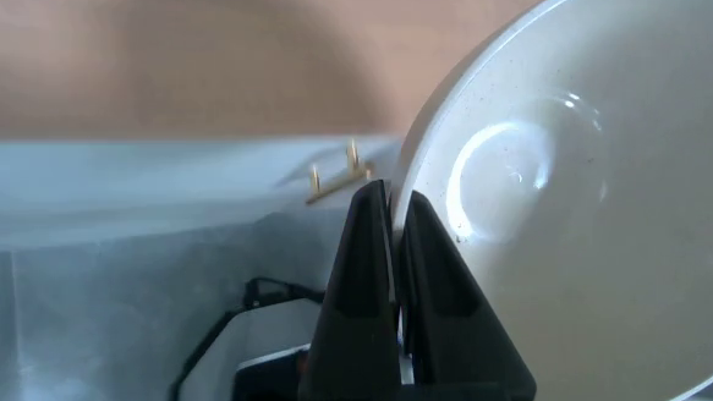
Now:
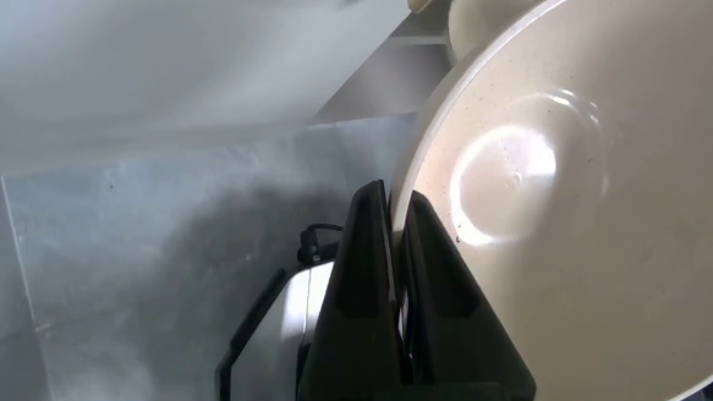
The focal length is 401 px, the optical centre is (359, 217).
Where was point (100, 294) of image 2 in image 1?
[79, 342]
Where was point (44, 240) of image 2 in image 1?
[38, 297]
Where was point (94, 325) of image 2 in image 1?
[70, 368]
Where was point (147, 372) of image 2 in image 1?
out of view
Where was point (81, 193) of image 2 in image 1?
[72, 260]
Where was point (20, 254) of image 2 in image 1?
[16, 309]
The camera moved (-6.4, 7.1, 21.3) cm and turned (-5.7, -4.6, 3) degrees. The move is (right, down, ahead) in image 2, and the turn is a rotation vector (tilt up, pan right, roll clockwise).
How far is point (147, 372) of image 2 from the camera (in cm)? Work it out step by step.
Same point in image 1: out of view, so can't triangulate
Depth ≈ 67.2 cm
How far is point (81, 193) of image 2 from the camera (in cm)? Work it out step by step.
Same point in image 1: (72, 260)
Lens distortion: small
Corrected for the turn = (72, 260) rotated by (5.7, 4.6, -3) degrees = (121, 232)
Parallax in x = 121 - 81 = 40 px
Pixels from centre = 121 - 359 = -238 px
Depth = (focal length * move right - pixels from centre * move ahead) / parallax = (401 * (-6.4) - (-238) * 21.3) / 40 = (-2566.4 - (-5069.4)) / 40 = 2503 / 40 = 62.6 cm
